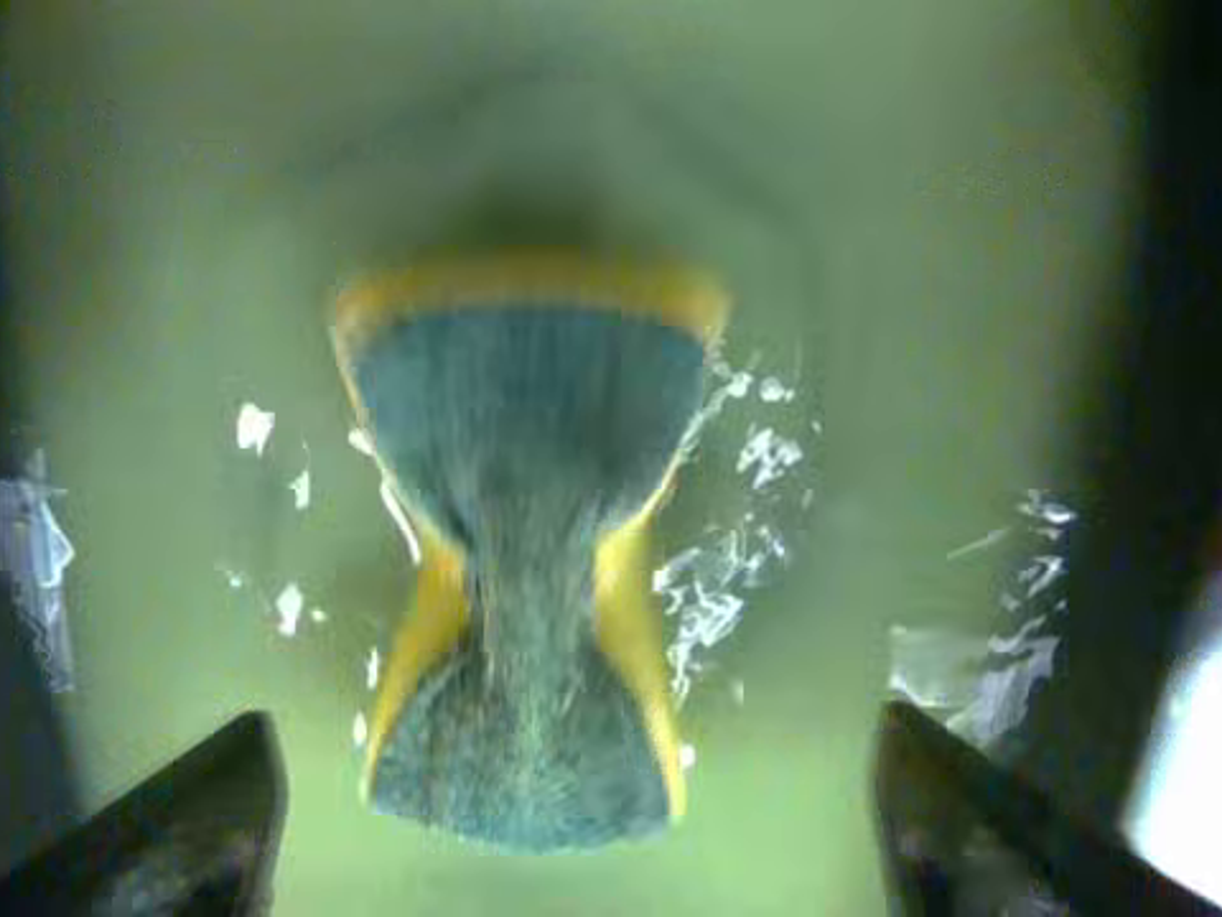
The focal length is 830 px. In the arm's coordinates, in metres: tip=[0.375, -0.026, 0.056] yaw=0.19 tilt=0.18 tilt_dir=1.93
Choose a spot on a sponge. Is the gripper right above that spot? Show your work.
Sponge: at (525, 587)
Going straight down, the gripper lands at: (584, 621)
Offset right in the image ~ -0.009 m
Offset up in the image ~ 0.006 m
Image right, in the arm's axes = (cos(yaw), sin(yaw)) = (cos(0.19), sin(0.19)) = (0.982, 0.189)
Image up, in the arm's axes = (-sin(yaw), cos(yaw)) = (-0.189, 0.982)
Move = offset right * image right + offset up * image up = -0.009 * (0.982, 0.189) + 0.006 * (-0.189, 0.982) = (-0.010, 0.004) m
Goal = tip + move = (0.375, -0.026) + (-0.010, 0.004) = (0.365, -0.022) m
Distance to move = sqrt((-0.010)**2 + 0.004**2) = 0.011 m
Lined up (within 0.02 m)? 0.011 < 0.02, so yes
